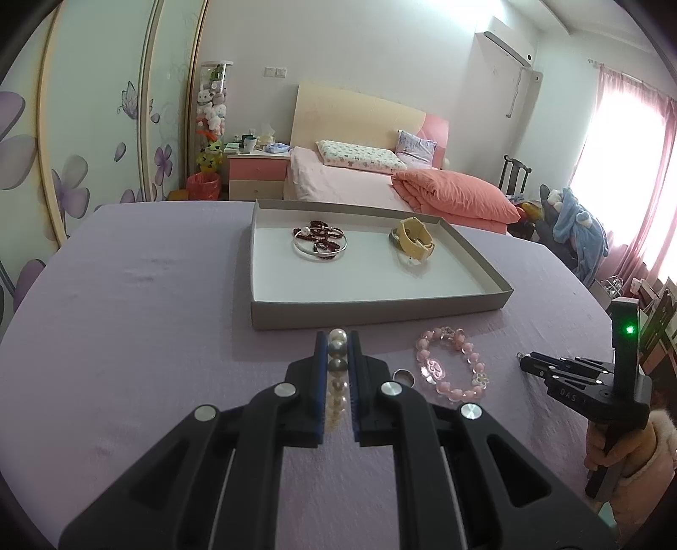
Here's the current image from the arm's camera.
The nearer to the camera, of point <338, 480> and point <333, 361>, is point <333, 361>.
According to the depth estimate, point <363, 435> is 6.1 cm from the camera.
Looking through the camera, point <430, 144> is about 210.5 cm away.
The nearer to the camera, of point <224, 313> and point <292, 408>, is point <292, 408>.
